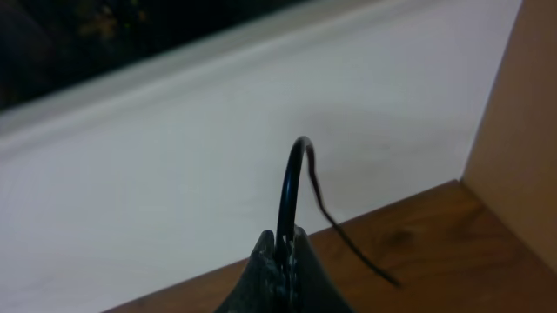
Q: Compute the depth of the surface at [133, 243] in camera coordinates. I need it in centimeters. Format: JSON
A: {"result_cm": 43.8}
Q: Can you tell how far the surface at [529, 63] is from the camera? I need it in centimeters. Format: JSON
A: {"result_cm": 36.8}
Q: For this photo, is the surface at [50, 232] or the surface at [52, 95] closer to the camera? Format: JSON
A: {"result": "surface at [52, 95]"}
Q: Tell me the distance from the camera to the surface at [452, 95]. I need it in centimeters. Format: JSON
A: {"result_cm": 41.2}
